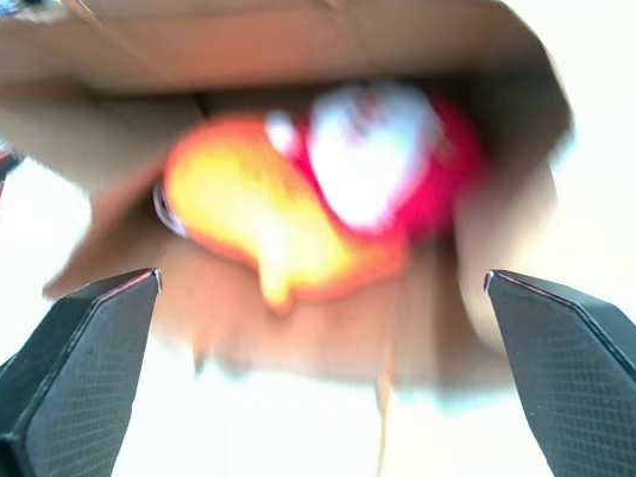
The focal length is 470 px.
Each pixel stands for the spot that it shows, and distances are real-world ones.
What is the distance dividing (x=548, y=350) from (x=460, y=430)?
98 mm

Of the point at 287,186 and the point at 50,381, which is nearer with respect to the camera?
the point at 50,381

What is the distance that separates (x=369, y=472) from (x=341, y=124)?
0.130m

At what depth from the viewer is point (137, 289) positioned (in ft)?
0.289

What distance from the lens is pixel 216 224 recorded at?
18.8cm

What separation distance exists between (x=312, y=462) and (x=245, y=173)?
11.4cm

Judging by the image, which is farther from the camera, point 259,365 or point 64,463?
point 259,365

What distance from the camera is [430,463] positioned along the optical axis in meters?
0.162

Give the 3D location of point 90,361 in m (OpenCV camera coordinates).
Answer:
(-0.033, 0.018, 0.066)

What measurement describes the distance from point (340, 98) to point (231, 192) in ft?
0.198

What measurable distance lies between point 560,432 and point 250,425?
0.447 feet

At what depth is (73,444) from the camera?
6.1 cm

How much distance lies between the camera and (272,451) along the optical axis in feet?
0.591

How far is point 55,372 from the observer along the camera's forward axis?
0.194 feet

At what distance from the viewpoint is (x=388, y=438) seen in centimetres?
17.1

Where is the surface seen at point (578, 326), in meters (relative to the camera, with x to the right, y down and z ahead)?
(0.039, 0.013, 0.073)

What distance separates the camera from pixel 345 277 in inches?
7.49

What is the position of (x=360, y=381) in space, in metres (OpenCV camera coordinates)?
(0.017, 0.056, 0.186)

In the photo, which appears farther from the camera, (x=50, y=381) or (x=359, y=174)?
(x=359, y=174)

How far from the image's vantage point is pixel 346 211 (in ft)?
0.608

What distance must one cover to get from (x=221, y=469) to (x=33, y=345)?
0.453 feet
